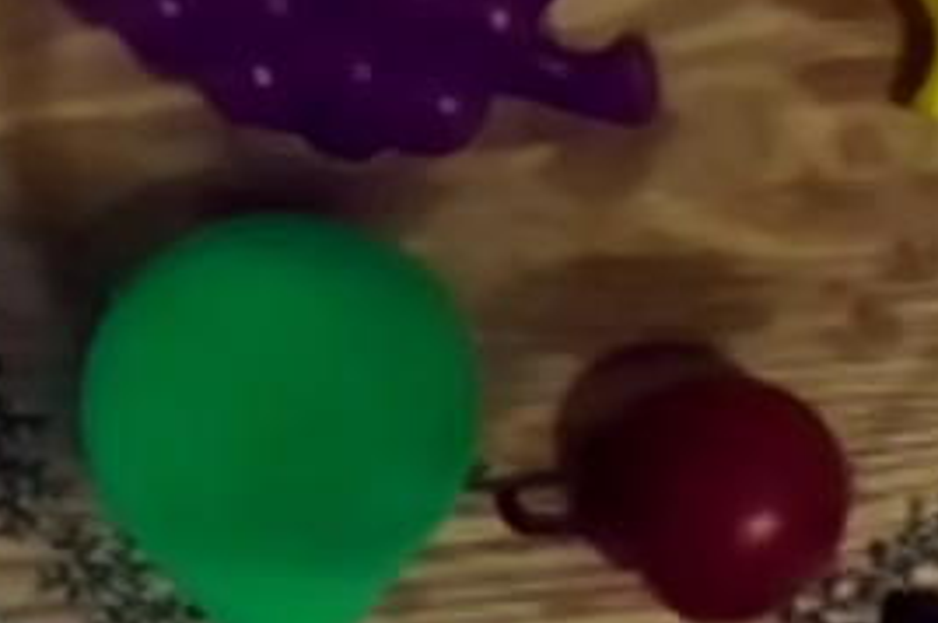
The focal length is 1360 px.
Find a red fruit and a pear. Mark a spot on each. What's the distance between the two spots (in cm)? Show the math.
Red fruit: pixel (726, 488), depth ≈ 26.1 cm
Pear: pixel (271, 421), depth ≈ 22.8 cm
Difference in the image plane ≈ 8.7 cm
Depth difference = 26.1 − 22.8 = 3.3 cm
Straight-line distance = √(difference in the image plane² + depth difference²) = √(8.7² + 3.3²) = 9.3 cm
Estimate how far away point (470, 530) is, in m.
0.292
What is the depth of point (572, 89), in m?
0.235
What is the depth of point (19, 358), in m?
0.259
